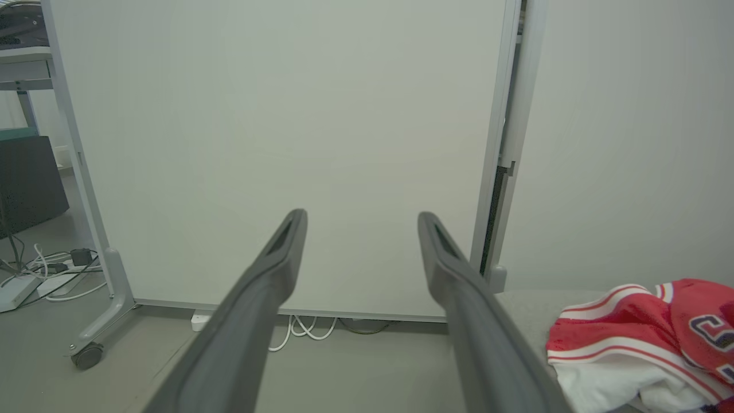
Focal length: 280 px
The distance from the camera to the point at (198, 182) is 67cm.
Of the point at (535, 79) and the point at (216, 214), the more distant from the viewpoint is the point at (216, 214).
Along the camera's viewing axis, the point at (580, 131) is 57cm out.
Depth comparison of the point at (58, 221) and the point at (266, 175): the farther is the point at (58, 221).
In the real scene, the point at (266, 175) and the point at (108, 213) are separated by 46cm, point to point.
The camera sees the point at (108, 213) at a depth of 72cm.
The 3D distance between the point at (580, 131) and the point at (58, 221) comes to 243cm.
